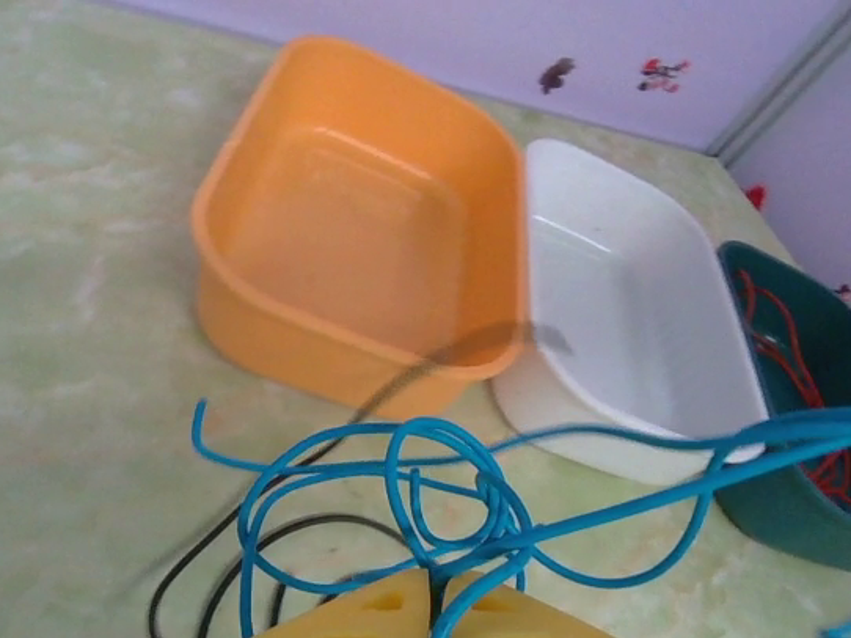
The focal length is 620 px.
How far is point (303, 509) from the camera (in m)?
0.275
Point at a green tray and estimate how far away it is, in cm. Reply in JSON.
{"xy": [777, 509], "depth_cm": 36.1}
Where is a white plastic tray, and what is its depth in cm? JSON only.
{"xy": [627, 278], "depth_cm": 49.6}
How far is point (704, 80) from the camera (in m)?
0.710
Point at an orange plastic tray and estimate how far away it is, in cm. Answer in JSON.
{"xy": [358, 208], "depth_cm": 40.3}
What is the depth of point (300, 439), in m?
0.294
